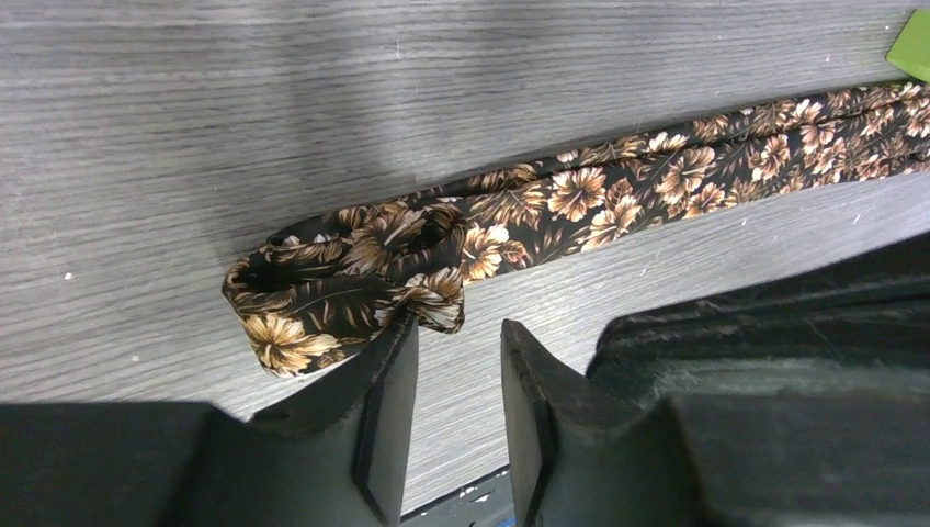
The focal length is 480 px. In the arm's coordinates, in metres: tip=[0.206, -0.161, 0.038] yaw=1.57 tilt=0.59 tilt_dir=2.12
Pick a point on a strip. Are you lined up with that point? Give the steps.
Strip: at (370, 258)
Spot straight below the gripper: (457, 323)
Error right in the image ≈ -0.022 m
Error up in the image ≈ 0.026 m
Image right, in the arm's axes = (cos(yaw), sin(yaw)) = (cos(1.57), sin(1.57)) = (0.001, 1.000)
Image up, in the arm's axes = (-sin(yaw), cos(yaw)) = (-1.000, 0.001)
Move = error right * image right + error up * image up = -0.022 * (0.001, 1.000) + 0.026 * (-1.000, 0.001) = (-0.026, -0.022) m
Goal = tip + move = (0.206, -0.161) + (-0.026, -0.022) = (0.180, -0.183) m
Length of the move = sqrt((-0.026)^2 + (-0.022)^2) = 0.034 m
Lined up (within 0.02 m)? 0.034 >= 0.02, so no
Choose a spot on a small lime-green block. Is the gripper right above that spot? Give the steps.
Small lime-green block: at (908, 55)
Spot straight below the gripper: (457, 323)
Error right in the image ≈ 0.275 m
Error up in the image ≈ 0.056 m
Image right, in the arm's axes = (cos(yaw), sin(yaw)) = (cos(1.57), sin(1.57)) = (0.001, 1.000)
Image up, in the arm's axes = (-sin(yaw), cos(yaw)) = (-1.000, 0.001)
Move = error right * image right + error up * image up = 0.275 * (0.001, 1.000) + 0.056 * (-1.000, 0.001) = (-0.056, 0.275) m
Goal = tip + move = (0.206, -0.161) + (-0.056, 0.275) = (0.150, 0.114) m
Length of the move = sqrt((-0.056)^2 + 0.275^2) = 0.281 m
Lined up (within 0.02 m)? 0.281 >= 0.02, so no
